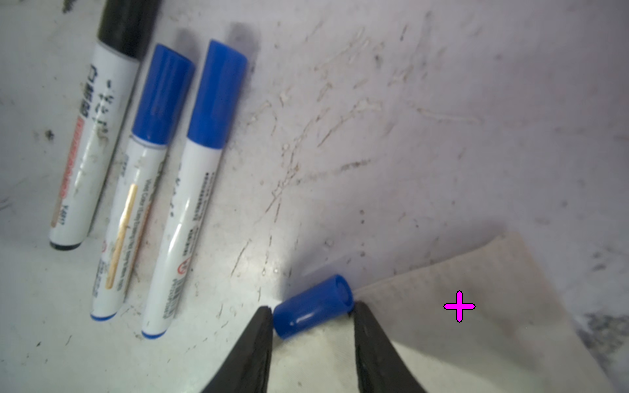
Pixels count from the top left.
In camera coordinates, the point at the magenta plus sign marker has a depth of 8 centimetres.
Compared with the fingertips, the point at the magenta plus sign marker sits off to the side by 6 centimetres to the right.
